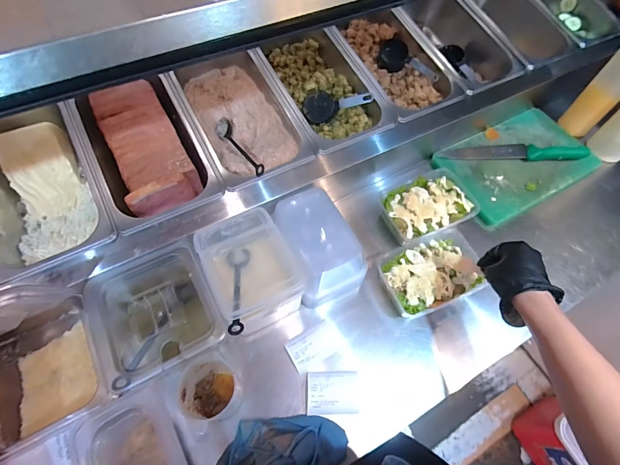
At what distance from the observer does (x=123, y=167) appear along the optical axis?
54.7 centimetres

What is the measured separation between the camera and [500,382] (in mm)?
1233

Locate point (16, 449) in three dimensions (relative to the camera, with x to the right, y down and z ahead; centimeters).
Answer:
(-33.5, 24.8, 39.1)

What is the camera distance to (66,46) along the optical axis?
0.986 feet

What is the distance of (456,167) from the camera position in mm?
709

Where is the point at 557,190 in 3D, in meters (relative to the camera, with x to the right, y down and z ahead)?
(0.498, -0.085, 0.690)

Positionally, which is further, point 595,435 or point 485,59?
point 485,59

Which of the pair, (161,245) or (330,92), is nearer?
(161,245)

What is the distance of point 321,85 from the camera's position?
2.348 feet

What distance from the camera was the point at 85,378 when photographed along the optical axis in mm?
490

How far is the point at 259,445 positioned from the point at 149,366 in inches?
7.24

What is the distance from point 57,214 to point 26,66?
0.352 m

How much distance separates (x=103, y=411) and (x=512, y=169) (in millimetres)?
813

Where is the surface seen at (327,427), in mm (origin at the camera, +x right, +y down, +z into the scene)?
(26, 277, 487)

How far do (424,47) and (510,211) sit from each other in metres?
0.389

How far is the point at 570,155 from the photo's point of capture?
70.8 centimetres

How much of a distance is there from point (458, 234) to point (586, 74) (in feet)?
1.894

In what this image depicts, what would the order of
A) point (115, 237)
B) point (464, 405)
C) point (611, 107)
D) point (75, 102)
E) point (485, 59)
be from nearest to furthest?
1. point (115, 237)
2. point (75, 102)
3. point (611, 107)
4. point (485, 59)
5. point (464, 405)

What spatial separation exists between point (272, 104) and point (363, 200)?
259 mm

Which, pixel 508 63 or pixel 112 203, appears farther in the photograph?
pixel 508 63

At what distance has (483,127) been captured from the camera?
0.777 metres

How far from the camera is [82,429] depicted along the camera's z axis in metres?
0.407

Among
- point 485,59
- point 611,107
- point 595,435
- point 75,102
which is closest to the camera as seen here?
point 595,435
